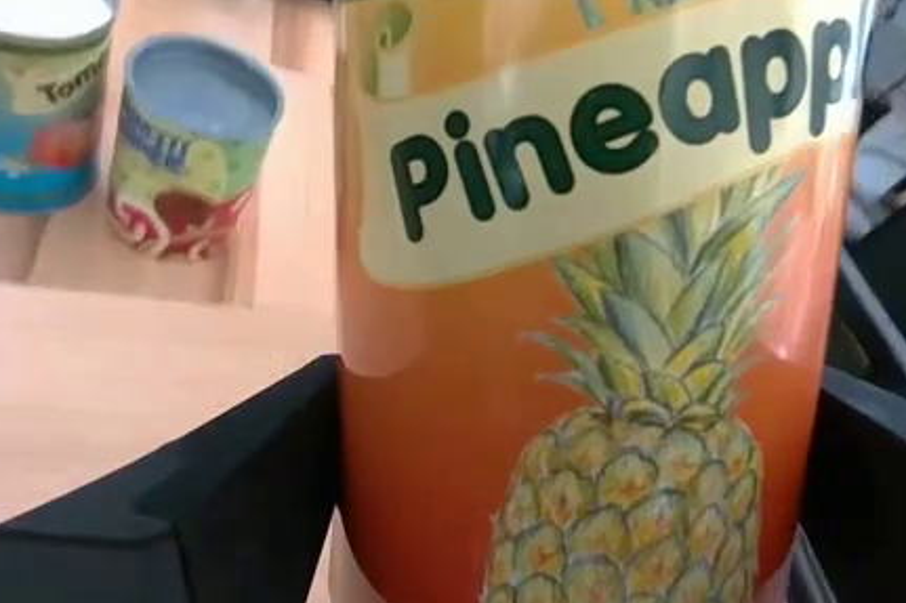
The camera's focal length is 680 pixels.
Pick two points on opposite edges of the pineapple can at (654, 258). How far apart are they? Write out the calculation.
Actual size ≈ 5.7 cm
Endpoints: (339, 258), (837, 258)
Size in the image = 837 - 339 = 498 px
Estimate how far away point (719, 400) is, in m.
0.071
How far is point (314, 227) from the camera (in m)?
0.379
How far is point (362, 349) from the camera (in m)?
0.079
